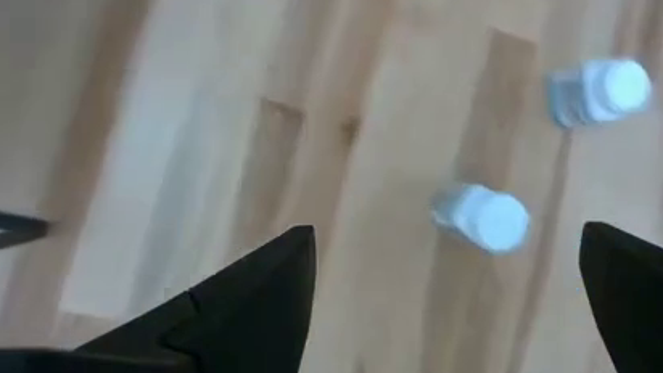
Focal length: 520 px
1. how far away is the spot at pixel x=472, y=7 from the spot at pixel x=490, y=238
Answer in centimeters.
21.0cm
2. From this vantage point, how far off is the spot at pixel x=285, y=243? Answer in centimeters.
9.7cm
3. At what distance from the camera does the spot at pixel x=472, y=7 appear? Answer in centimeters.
43.4cm
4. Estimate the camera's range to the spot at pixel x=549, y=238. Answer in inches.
17.7in
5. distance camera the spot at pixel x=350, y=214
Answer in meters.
0.425m
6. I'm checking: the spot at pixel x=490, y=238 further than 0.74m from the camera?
no
